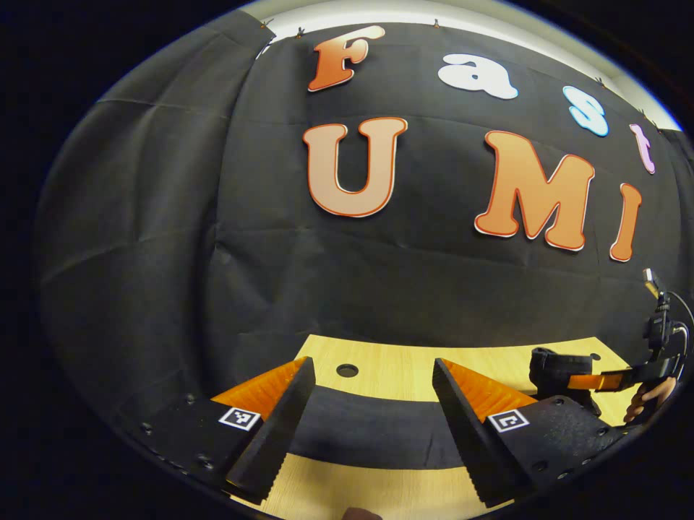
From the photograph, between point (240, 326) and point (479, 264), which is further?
point (240, 326)

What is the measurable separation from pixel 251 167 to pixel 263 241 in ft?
0.833

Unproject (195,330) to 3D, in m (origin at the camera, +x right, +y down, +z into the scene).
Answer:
(-0.461, 0.231, 0.555)

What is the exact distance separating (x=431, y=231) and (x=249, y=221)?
0.509 m

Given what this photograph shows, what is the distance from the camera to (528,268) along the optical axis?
497mm

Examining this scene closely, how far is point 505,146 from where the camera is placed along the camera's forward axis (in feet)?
1.391

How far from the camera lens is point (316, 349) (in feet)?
1.900

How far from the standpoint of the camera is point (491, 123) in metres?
0.419

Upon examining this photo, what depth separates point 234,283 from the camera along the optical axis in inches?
26.93

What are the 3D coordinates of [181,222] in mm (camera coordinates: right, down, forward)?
(-445, -115, 492)

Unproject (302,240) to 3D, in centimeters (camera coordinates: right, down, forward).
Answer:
(-12.5, -6.3, 63.8)

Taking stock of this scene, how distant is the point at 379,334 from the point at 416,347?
121 mm

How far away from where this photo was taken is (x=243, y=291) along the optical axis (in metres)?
0.695

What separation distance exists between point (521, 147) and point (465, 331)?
627mm

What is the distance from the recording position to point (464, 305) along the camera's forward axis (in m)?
0.573

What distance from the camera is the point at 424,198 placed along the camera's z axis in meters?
0.528

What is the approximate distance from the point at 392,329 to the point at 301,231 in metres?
0.415

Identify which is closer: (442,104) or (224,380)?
(442,104)

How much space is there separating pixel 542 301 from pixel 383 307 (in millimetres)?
504

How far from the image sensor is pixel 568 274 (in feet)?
1.511
